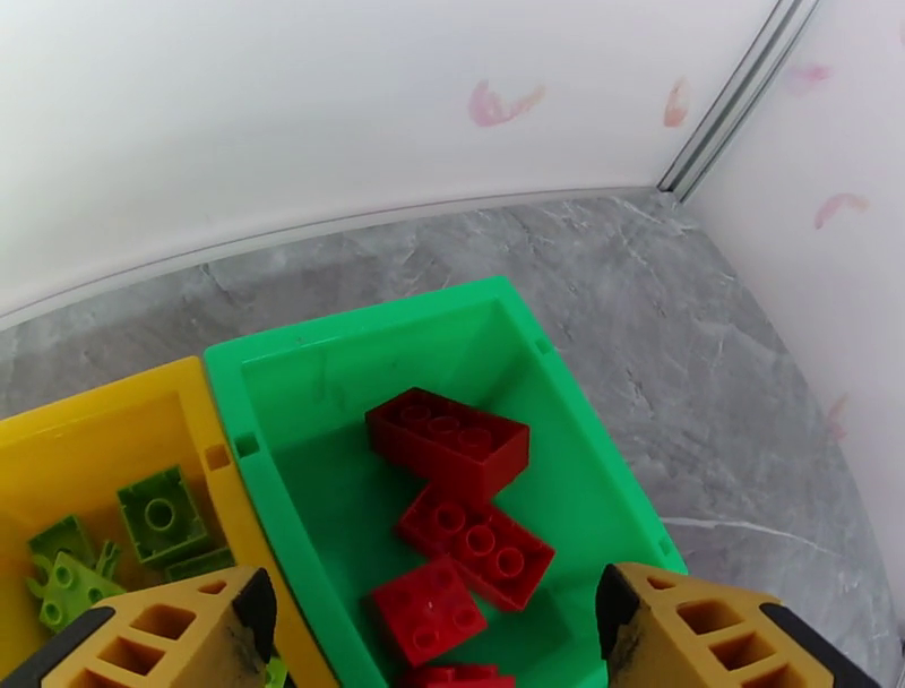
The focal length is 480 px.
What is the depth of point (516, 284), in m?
0.304
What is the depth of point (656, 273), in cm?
36.6
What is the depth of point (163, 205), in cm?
22.6
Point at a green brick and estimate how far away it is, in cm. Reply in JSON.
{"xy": [167, 531], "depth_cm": 14.8}
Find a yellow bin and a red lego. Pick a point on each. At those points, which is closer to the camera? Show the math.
Yellow bin: pixel (70, 453), depth ≈ 12.0 cm
Red lego: pixel (470, 449), depth ≈ 17.4 cm
Comparison: 12.0 < 17.4
Closer: yellow bin
